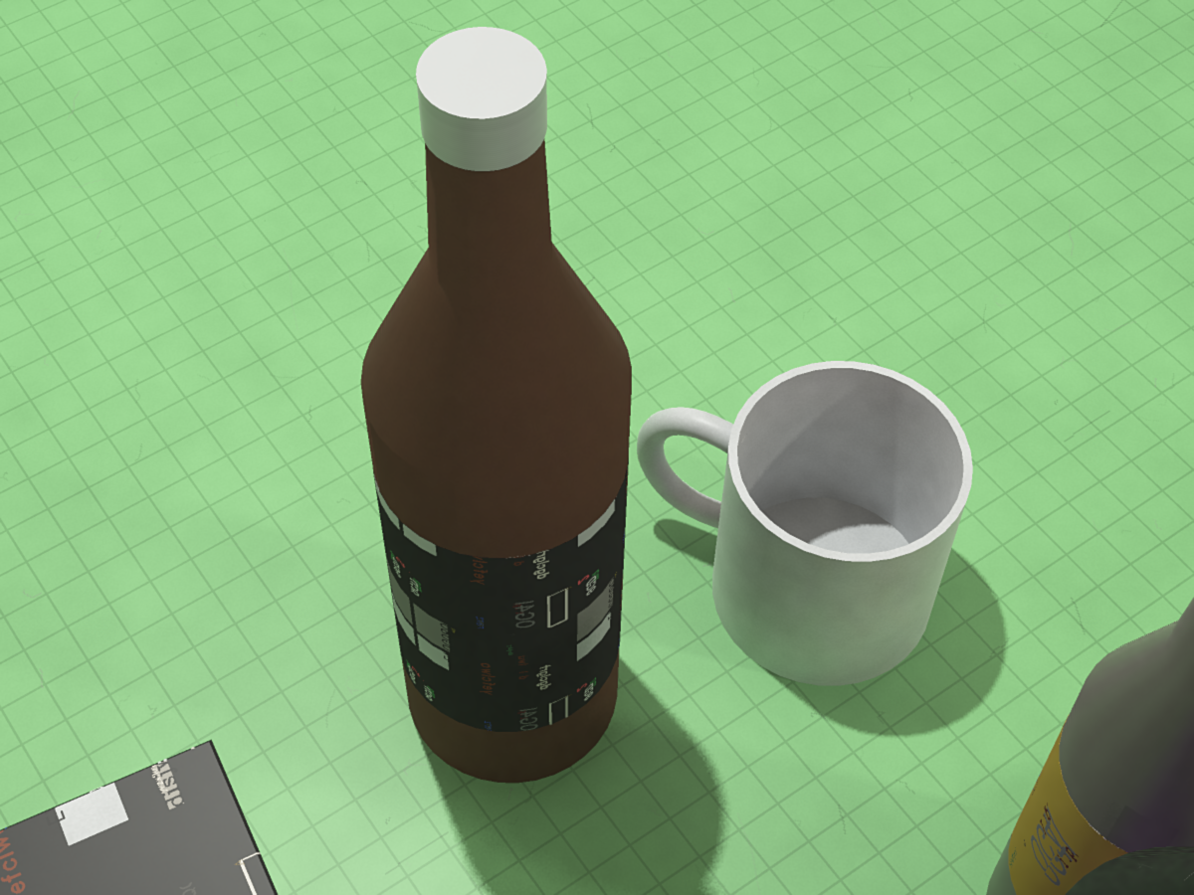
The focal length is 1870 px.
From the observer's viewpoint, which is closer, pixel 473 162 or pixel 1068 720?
pixel 473 162

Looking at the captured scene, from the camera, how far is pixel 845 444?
689 millimetres

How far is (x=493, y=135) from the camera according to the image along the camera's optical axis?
425 millimetres

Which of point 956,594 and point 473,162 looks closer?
point 473,162

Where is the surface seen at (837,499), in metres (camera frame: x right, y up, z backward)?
(0.092, -0.020, -0.719)

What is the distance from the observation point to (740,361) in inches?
30.01

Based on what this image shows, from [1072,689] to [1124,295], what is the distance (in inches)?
7.56

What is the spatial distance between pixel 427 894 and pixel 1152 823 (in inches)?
9.77

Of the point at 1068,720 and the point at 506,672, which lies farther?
the point at 506,672

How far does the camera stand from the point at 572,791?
2.141 feet

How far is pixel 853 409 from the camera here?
2.202 feet

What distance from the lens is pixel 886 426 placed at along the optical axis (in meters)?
0.672

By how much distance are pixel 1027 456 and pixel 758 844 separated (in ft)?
0.654

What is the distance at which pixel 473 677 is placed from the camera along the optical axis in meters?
0.592

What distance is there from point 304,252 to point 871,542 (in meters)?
0.271

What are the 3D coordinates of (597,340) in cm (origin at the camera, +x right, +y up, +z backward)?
(0.0, 2.9, -50.3)

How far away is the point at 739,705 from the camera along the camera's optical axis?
0.672m
